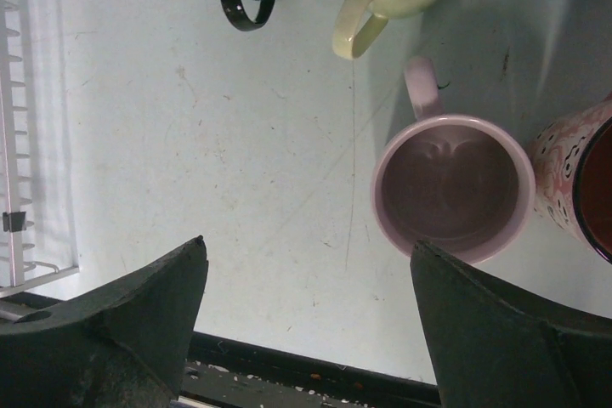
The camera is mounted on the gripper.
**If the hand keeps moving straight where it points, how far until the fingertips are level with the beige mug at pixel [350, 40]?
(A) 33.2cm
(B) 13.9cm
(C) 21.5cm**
B

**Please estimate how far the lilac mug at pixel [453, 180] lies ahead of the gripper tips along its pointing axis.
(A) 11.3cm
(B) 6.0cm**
A

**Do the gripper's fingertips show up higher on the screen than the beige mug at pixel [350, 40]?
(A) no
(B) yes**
A

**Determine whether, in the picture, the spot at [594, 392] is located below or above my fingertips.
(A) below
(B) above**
A

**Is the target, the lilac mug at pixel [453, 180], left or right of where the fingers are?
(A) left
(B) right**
B

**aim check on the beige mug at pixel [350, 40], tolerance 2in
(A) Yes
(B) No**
A

